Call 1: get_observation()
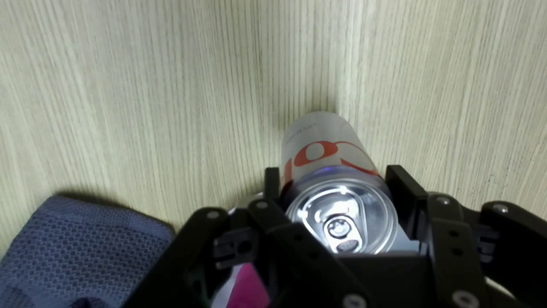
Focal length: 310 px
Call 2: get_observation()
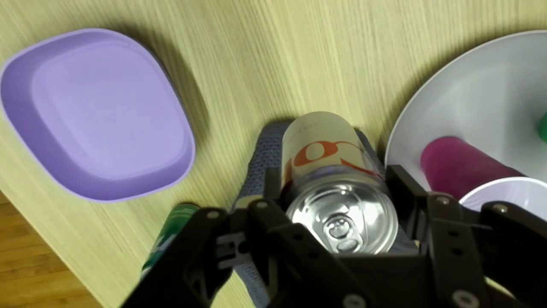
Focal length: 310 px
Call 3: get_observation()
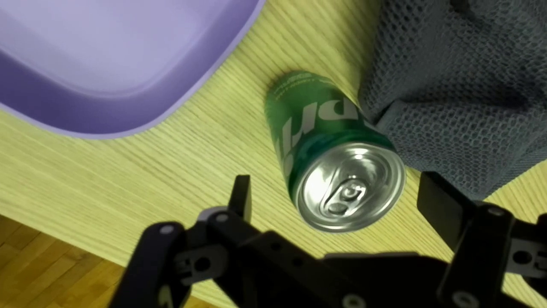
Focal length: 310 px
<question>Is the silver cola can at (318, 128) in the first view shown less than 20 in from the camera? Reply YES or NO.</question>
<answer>YES</answer>
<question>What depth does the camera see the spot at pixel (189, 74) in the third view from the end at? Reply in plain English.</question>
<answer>About 10.0 in from the camera.</answer>
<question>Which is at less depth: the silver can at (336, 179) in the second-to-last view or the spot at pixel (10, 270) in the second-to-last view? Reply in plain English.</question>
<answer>The silver can at (336, 179) in the second-to-last view, by the look of it.</answer>
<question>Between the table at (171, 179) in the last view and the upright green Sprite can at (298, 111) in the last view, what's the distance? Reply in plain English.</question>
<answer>It comes to 5.2 in.</answer>
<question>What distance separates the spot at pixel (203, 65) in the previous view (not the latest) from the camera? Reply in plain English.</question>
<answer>Estimated at 13.4 in.</answer>
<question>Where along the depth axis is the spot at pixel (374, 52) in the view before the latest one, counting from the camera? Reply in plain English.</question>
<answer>It's roughly 13.0 in from the lens.</answer>
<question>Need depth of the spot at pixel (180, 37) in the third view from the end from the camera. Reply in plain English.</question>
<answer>The depth is 9.6 in.</answer>
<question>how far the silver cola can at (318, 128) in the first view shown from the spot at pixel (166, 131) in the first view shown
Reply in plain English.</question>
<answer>About 5.7 in apart.</answer>
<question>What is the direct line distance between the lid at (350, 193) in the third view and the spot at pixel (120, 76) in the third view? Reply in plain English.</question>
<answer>That's roughly 6.5 in.</answer>
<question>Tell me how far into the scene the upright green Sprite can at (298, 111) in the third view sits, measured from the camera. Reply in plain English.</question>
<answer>7.1 in or so.</answer>
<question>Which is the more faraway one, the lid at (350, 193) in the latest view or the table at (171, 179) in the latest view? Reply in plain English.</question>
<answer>I think the table.</answer>
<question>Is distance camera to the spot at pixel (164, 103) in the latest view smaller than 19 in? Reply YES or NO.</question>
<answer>YES</answer>
